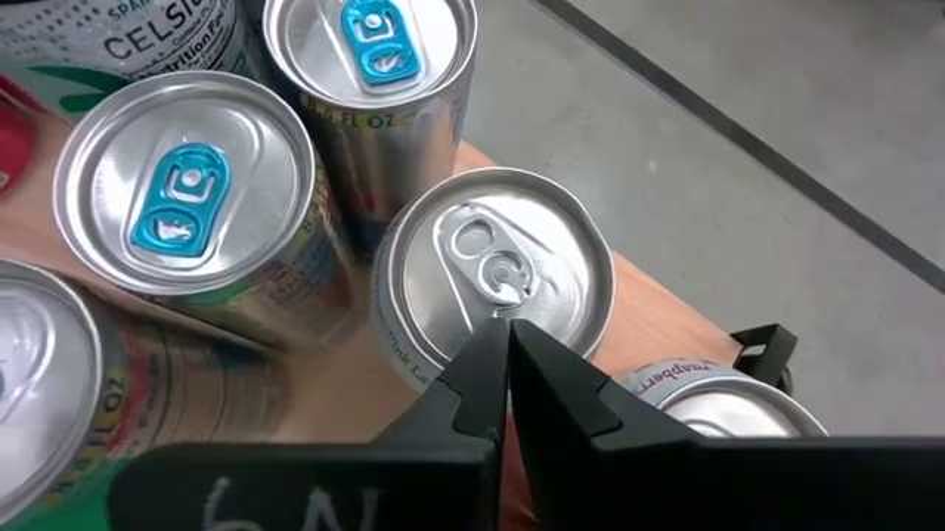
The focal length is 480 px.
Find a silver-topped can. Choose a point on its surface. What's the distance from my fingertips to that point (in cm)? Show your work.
Where the fingertips would meet: at (517, 344), depth ≈ 10.9 cm
Silver-topped can: at (493, 251), depth ≈ 11.3 cm
Ahead = object depth − fingertip depth = 11.3 − 10.9 = 0.4 cm
Right of the fingertips ≈ -0.5 cm
Down from the fingertips ≈ -2.1 cm
Straight-line distance = √(ahead² + right² + down²) = √(0.4² + (-0.5)² + (-2.1)²) = 2.2 cm
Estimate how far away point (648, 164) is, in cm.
141.3
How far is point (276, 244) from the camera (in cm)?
9.9
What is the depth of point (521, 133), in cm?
138.9
